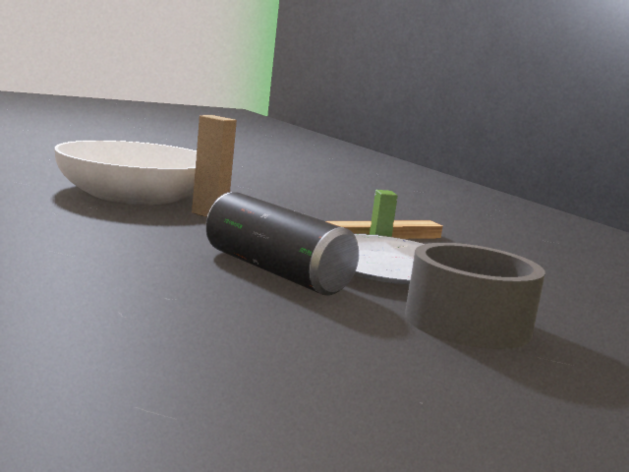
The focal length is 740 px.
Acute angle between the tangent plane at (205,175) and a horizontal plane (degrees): 90
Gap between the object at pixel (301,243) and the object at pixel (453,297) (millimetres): 46
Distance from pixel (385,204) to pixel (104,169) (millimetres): 279
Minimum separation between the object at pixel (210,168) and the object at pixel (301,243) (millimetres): 99
